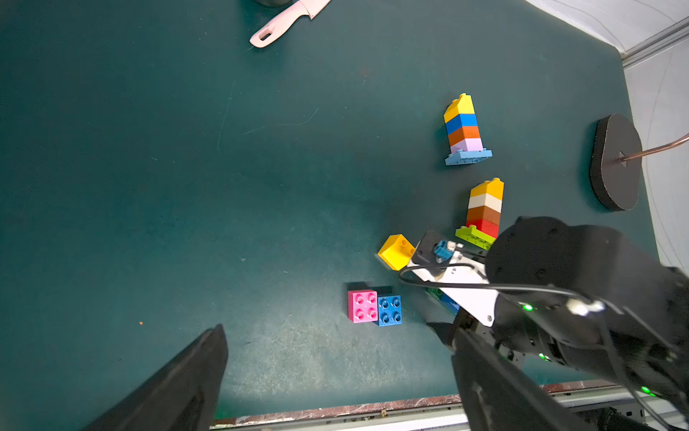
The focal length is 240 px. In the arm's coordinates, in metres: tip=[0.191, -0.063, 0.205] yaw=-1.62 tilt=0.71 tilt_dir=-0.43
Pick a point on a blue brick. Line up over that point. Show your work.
Blue brick: at (389, 310)
Where the gripper would land: (289, 288)
Offset right in the image ~ 0.120 m
Offset up in the image ~ -0.027 m
Image right, in the arm's axes = (cos(yaw), sin(yaw)) = (cos(-1.62), sin(-1.62)) = (-0.049, -0.999)
Image up, in the arm's axes = (-sin(yaw), cos(yaw)) = (0.999, -0.049)
Move = offset right * image right + offset up * image up = 0.120 * (-0.049, -0.999) + (-0.027) * (0.999, -0.049) = (-0.033, -0.119) m
New position = tip + move = (0.191, -0.063) + (-0.033, -0.119) = (0.158, -0.182) m
Length of the move = sqrt((-0.033)**2 + (-0.119)**2) = 0.123 m
Lined up already (within 0.02 m)? 0.123 >= 0.02, so no
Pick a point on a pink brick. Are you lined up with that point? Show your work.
Pink brick: at (362, 305)
Where the gripper would land: (289, 288)
Offset right in the image ~ 0.085 m
Offset up in the image ~ -0.020 m
Image right, in the arm's axes = (cos(yaw), sin(yaw)) = (cos(-1.62), sin(-1.62)) = (-0.049, -0.999)
Image up, in the arm's axes = (-sin(yaw), cos(yaw)) = (0.999, -0.049)
Move = offset right * image right + offset up * image up = 0.085 * (-0.049, -0.999) + (-0.020) * (0.999, -0.049) = (-0.024, -0.084) m
New position = tip + move = (0.191, -0.063) + (-0.024, -0.084) = (0.167, -0.147) m
Length of the move = sqrt((-0.024)**2 + (-0.084)**2) = 0.087 m
Lined up (within 0.02 m)? 0.087 >= 0.02, so no
